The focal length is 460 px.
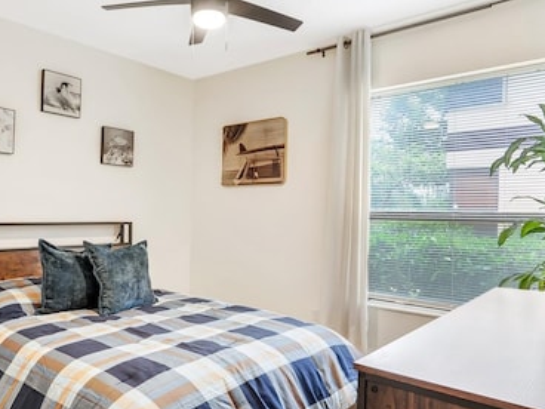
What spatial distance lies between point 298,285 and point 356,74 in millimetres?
1765

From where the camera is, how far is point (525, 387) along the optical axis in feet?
2.87

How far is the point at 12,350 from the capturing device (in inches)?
82.5

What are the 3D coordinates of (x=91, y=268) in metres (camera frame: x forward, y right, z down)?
(2.86, -1.19, 0.42)

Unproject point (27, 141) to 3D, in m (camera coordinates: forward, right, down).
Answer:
(3.35, -1.89, -0.49)

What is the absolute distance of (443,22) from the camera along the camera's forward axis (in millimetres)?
3418

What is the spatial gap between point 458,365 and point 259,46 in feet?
11.1

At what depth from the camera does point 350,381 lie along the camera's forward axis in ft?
8.28

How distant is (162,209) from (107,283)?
1.75 m

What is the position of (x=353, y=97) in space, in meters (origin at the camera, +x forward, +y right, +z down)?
(3.64, 0.59, -0.81)

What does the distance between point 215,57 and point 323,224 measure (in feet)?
5.79

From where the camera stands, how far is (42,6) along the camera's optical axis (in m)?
3.04

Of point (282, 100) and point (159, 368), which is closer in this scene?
point (159, 368)

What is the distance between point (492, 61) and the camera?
10.6ft

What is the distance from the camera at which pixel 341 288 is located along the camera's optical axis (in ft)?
11.9

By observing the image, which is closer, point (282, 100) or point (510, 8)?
point (510, 8)

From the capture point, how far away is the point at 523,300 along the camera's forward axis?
1.86 meters

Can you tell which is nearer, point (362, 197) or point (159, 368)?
point (159, 368)

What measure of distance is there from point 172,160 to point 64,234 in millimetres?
1395

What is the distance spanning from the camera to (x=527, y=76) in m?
3.17

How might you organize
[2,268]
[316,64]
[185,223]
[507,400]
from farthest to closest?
1. [185,223]
2. [316,64]
3. [2,268]
4. [507,400]

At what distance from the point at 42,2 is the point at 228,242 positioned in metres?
2.56

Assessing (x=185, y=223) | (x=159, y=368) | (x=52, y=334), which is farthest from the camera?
(x=185, y=223)
